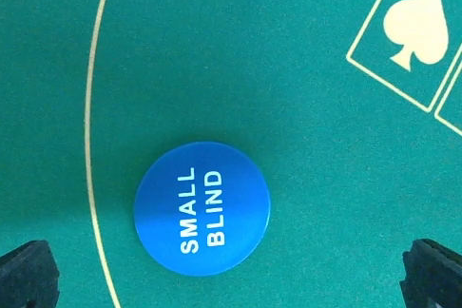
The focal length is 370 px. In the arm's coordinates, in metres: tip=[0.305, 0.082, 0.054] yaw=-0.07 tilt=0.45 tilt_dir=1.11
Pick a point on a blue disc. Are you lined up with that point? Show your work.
Blue disc: at (202, 209)
Spot straight below the gripper: (209, 223)
Offset right in the image ≈ -0.003 m
Offset up in the image ≈ 0.006 m
Image right, in the arm's axes = (cos(yaw), sin(yaw)) = (cos(-0.07), sin(-0.07)) = (0.998, -0.070)
Image up, in the arm's axes = (-sin(yaw), cos(yaw)) = (0.070, 0.998)
Move = offset right · image right + offset up · image up = -0.003 · (0.998, -0.070) + 0.006 · (0.070, 0.998) = (-0.003, 0.006) m
Goal = tip + move = (0.305, 0.082) + (-0.003, 0.006) = (0.302, 0.088) m
Length of the move = √((-0.003)² + 0.006²) = 0.007 m
Lined up (within 0.02 m)? 0.007 < 0.02, so yes
